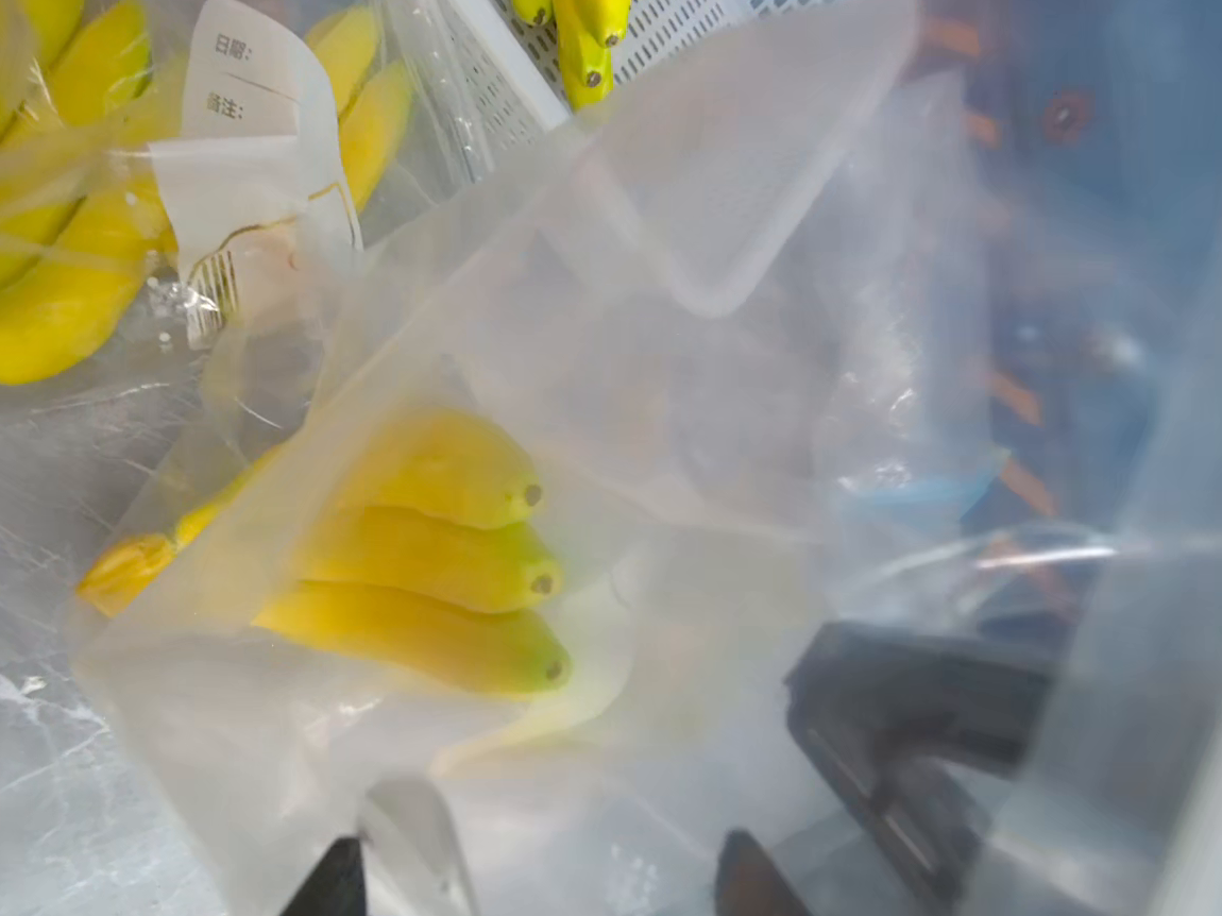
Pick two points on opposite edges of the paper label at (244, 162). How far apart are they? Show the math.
True size ~ 5.7 cm
Edge pixels: (158, 180), (338, 144)
Apparent size = sqrt((338 - 158)**2 + (180 - 144)**2) = 184 px
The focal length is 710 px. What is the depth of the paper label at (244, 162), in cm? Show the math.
Distance from the camera = focal length * true size / apparent size = 710 * 5.7 / 184 = 22.0 cm
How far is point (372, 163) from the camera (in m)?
0.352
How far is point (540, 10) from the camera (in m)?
0.414
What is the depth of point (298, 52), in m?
0.226
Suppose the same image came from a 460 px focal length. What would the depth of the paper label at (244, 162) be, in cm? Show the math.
Distance from the camera = focal length * true size / apparent size = 460 * 5.7 / 184 = 14.2 cm
